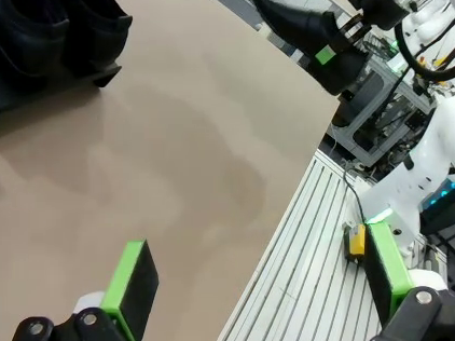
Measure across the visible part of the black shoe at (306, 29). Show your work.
Real size ≈ 8.8 cm
Edge pixels: (291, 43), (328, 12)
Apparent size = √((328 - 291)² + (43 - 12)²) = 48 px
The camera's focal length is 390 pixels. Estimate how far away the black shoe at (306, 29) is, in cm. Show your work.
Distance = focal length × real size / apparent size = 390 × 8.8 / 48 = 71.5 cm
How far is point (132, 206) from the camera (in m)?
0.482
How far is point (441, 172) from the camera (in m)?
0.884
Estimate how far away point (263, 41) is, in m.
1.120
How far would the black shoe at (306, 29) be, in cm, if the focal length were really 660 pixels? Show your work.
Distance = focal length × real size / apparent size = 660 × 8.8 / 48 = 121.0 cm
